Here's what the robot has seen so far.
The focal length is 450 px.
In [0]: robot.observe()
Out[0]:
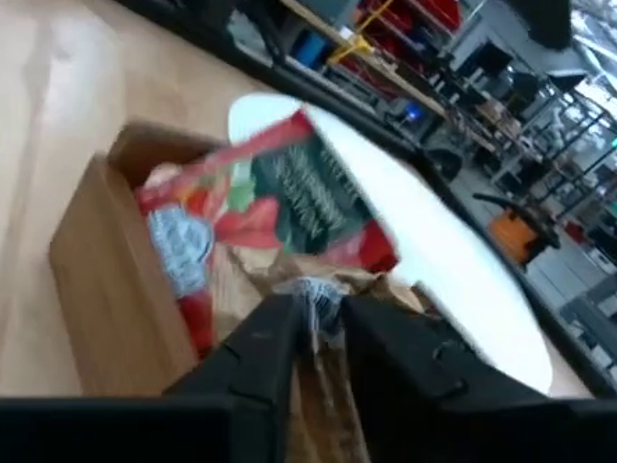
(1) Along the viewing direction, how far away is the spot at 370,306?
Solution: around 94 mm
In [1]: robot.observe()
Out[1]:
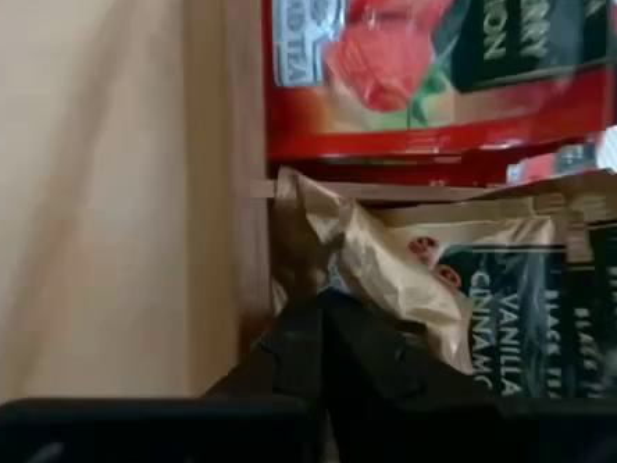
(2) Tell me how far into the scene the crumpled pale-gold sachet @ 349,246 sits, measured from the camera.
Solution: around 97 mm
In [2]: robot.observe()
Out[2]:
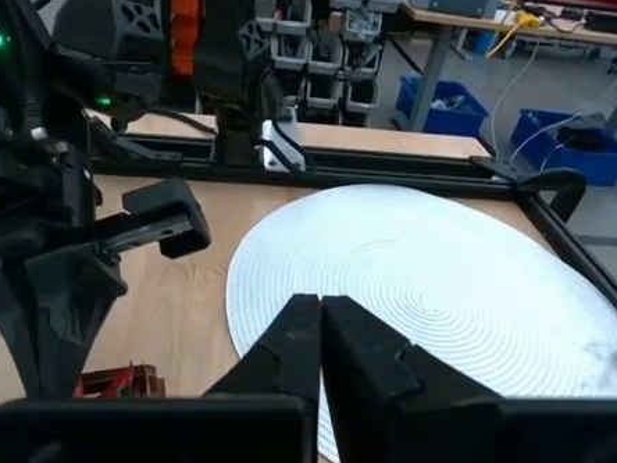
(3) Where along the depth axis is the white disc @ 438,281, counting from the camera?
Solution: around 446 mm
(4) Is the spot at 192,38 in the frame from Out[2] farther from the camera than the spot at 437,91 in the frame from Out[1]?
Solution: yes
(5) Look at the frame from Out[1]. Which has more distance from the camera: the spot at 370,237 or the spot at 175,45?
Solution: the spot at 175,45
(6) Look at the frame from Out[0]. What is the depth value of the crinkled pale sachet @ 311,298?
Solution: around 98 mm
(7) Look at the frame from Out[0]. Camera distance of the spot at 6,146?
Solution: around 182 mm
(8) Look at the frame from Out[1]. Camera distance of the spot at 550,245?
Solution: around 101 mm
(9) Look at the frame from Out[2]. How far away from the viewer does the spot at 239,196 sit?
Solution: around 514 mm
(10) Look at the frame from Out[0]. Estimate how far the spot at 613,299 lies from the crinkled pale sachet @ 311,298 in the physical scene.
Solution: around 3029 mm
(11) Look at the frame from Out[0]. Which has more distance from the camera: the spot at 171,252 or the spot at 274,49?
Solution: the spot at 274,49
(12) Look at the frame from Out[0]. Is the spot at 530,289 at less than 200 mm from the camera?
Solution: no
